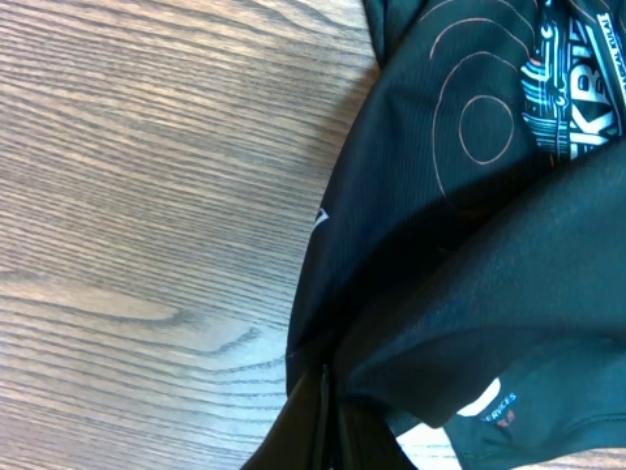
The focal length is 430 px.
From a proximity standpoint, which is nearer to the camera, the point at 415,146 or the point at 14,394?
the point at 415,146

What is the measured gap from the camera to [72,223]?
0.711 ft

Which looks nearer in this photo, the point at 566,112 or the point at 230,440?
the point at 566,112

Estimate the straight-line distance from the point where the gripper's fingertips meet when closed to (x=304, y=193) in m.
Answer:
0.12

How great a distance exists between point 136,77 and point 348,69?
9.6 cm

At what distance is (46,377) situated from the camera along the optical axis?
0.794ft

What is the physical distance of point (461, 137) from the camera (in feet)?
0.58

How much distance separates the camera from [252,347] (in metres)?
0.22

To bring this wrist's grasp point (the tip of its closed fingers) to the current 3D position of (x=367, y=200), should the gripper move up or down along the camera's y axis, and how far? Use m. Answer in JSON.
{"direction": "up", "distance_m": 0.048}

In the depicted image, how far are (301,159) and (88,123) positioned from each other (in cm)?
10.2

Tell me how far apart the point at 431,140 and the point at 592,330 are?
0.11 metres

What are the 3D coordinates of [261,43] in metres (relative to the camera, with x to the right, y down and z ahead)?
(-0.022, -0.083, 0.185)

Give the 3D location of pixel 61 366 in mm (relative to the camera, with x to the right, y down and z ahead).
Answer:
(-138, 72, 239)

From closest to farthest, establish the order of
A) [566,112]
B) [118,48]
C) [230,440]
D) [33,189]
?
[566,112] → [118,48] → [33,189] → [230,440]

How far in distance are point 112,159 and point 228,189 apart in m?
0.06

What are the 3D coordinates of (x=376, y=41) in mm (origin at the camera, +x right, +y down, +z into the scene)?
(27, -82, 179)

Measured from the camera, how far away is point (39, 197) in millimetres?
215

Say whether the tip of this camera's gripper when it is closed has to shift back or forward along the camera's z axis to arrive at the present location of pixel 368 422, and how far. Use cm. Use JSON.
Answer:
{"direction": "back", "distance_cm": 2.9}

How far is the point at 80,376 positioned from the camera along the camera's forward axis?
23.9 cm

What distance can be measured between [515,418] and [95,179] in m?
0.24

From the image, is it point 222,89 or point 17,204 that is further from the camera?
point 17,204

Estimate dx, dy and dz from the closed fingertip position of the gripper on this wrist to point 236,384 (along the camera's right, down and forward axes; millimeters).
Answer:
(-45, 46, 134)

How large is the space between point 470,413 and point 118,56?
23.8cm

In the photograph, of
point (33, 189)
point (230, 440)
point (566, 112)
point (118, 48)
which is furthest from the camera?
point (230, 440)

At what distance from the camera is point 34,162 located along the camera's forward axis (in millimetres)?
211

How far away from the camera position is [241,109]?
193 mm

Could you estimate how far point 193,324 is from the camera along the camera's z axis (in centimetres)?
22.3
